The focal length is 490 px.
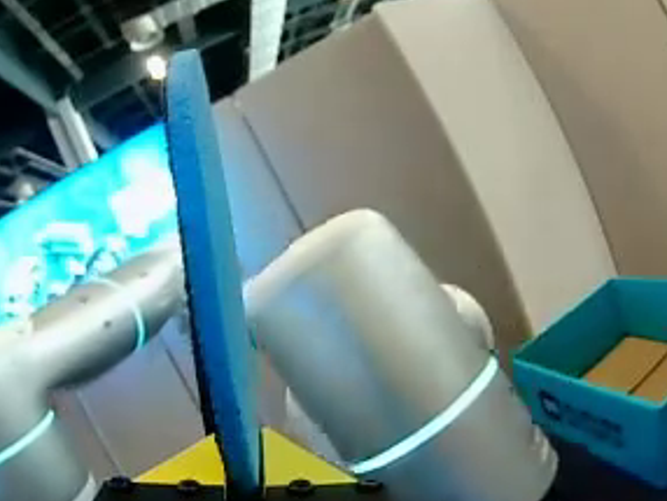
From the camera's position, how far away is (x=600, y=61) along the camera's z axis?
1931mm

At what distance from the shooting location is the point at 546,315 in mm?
1906

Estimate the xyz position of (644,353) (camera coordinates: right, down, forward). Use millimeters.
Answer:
(607, 190, 793)

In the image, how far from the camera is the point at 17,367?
1.122 feet

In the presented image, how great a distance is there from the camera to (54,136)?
633.9cm

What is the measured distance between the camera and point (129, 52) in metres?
6.538

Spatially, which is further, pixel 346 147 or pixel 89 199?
pixel 346 147

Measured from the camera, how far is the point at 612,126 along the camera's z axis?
200.6cm

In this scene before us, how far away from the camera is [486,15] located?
1.998 metres

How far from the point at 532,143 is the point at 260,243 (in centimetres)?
126.8

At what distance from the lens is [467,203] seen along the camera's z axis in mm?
1812

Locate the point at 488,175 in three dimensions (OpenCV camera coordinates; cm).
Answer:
(60.7, -28.4, 182.8)

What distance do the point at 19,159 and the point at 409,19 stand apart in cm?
706.5

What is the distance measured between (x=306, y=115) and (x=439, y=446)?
1.816 metres

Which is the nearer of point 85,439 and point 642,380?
point 642,380

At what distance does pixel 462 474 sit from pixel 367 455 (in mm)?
48

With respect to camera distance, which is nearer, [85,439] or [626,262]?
[85,439]

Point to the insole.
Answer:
(213,262)
